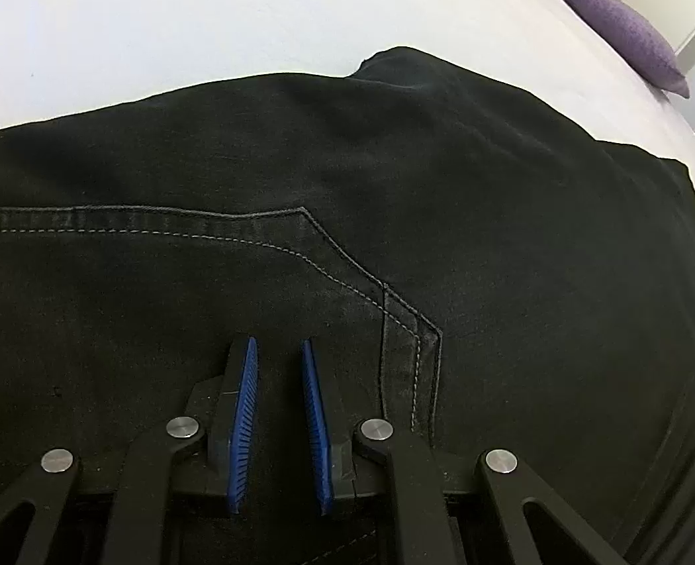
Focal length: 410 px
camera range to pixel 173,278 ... 11.9 cm
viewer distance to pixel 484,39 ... 37.6 cm
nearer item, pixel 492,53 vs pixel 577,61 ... Pixel 492,53
